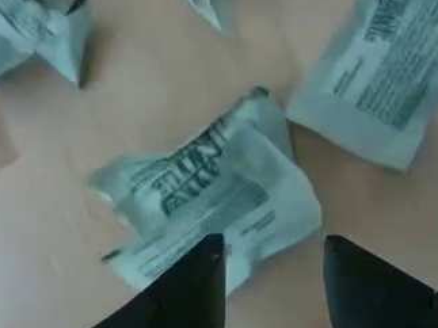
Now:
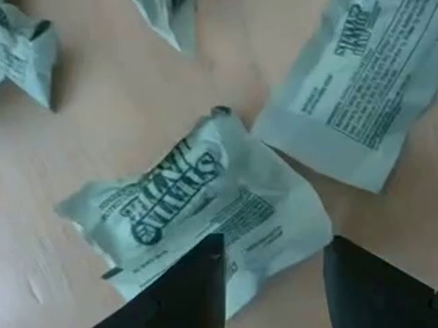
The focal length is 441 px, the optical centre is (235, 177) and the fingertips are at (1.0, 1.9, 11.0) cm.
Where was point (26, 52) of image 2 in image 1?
[61, 26]
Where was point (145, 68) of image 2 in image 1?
[180, 47]
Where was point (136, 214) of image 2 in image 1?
[168, 188]
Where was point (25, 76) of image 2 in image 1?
[56, 51]
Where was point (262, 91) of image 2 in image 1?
[294, 72]
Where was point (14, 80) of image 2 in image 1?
[44, 55]
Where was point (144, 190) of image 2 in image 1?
[178, 164]
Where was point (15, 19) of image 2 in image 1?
out of view
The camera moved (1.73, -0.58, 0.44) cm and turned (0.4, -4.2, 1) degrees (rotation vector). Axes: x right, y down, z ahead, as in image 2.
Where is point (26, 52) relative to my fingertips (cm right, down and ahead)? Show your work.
In image 1: (61, 26)
Lens distortion: small
Corrected for the turn = (61, 26) rotated by (-0.4, 4.2, -1) degrees = (95, 36)
Shift in x = 95 - 26 = 69 px
Pixels from centre = 95 - 235 = -140 px
Depth = (focal length * move right - pixels from centre * move ahead) / shift = (441 * 1.73 - (-140) * 0.44) / 69 = (762.93 - (-61.6)) / 69 = 824.53 / 69 = 11.9 cm
Right of the camera = (x - centre x) * depth / focal length = (26 - 235) * 11.9 / 441 = -5.6 cm
Down from the camera = (y - centre y) * depth / focal length = (52 - 177) * 11.9 / 441 = -3.4 cm
From the fingertips = (right, down, depth) - fingertips = (-5.6, -3.4, 11.9) - (1.0, 1.9, 11.0) = (-6.6, -5.3, 0.9) cm
Between the fingers? no
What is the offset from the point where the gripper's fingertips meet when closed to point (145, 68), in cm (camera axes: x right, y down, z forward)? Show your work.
In image 1: (180, 47)
Lens distortion: small
Corrected for the turn = (180, 47) rotated by (-0.4, 4.2, -1) degrees = (210, 52)
Shift in x = 210 - 145 = 65 px
Pixels from centre = 210 - 235 = -25 px
Depth = (focal length * move right - pixels from centre * move ahead) / shift = (441 * 1.73 - (-25) * 0.44) / 65 = (762.93 - (-11)) / 65 = 773.93 / 65 = 11.9 cm
Right of the camera = (x - centre x) * depth / focal length = (145 - 235) * 11.9 / 441 = -2.4 cm
Down from the camera = (y - centre y) * depth / focal length = (68 - 177) * 11.9 / 441 = -2.9 cm
From the fingertips = (right, down, depth) - fingertips = (-2.4, -2.9, 11.9) - (1.0, 1.9, 11.0) = (-3.4, -4.8, 0.9) cm
Between the fingers? no
